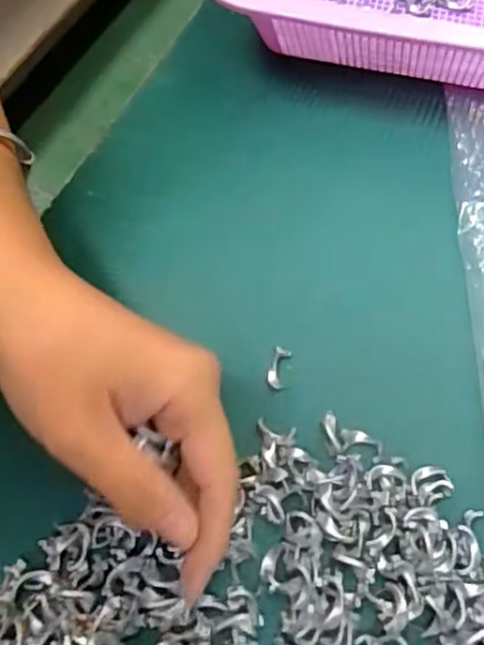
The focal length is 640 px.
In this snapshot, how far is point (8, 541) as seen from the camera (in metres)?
0.321

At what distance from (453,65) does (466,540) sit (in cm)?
22.6

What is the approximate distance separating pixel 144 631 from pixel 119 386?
0.371 feet

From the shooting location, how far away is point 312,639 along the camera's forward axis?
28.7 cm

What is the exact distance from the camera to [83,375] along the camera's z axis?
0.237 meters

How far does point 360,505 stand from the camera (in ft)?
0.959

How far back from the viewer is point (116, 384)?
238 mm

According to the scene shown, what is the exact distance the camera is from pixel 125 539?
305 mm

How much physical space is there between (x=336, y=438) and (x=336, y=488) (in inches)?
0.84

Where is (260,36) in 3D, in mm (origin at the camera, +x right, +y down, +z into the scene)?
(9, -164, 342)

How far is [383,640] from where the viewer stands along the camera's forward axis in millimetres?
280

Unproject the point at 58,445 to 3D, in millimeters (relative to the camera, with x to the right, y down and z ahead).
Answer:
(-59, 37, 240)

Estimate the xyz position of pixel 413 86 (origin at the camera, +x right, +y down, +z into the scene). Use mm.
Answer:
(98, -136, 341)

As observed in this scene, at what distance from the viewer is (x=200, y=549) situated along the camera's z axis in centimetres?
25.1

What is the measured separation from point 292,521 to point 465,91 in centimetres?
23.9

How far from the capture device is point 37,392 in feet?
0.783
